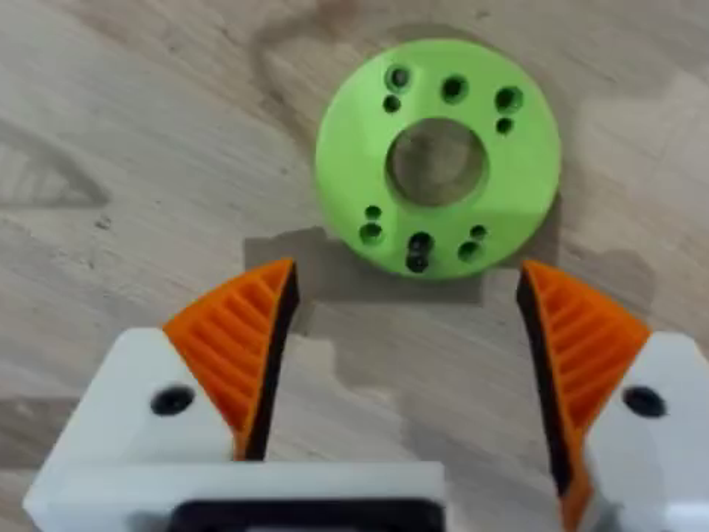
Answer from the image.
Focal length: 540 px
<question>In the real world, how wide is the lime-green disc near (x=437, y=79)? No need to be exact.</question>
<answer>3in</answer>
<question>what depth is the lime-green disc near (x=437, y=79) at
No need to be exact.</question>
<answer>7in</answer>
